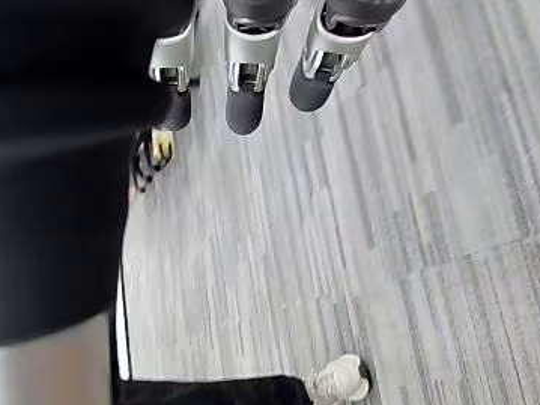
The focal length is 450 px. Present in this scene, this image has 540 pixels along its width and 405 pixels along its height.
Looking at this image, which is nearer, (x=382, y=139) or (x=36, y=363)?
(x=36, y=363)

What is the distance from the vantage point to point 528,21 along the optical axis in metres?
0.87

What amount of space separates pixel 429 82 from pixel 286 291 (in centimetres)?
63.9

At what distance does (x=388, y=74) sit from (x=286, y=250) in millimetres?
527

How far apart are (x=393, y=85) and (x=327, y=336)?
621 mm

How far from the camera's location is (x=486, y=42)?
3.049 feet

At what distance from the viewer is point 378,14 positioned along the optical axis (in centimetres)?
11.4

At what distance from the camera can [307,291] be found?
126.1 cm

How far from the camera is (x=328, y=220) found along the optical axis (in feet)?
4.05

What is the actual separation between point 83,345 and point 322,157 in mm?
1232

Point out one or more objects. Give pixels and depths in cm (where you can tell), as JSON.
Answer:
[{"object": "white shoe", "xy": [343, 380]}, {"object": "grey striped carpet floor", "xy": [491, 157], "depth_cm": 90.6}]

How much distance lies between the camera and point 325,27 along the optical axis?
142 mm

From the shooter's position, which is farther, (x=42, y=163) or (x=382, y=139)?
(x=382, y=139)

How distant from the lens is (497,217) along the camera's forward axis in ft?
2.92

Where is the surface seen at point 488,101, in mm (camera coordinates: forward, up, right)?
(920, 177, 379)

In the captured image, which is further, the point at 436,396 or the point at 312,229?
the point at 312,229

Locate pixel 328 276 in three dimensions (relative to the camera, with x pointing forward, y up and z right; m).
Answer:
(1.212, -0.192, 0.145)

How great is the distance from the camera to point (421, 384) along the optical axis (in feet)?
3.23
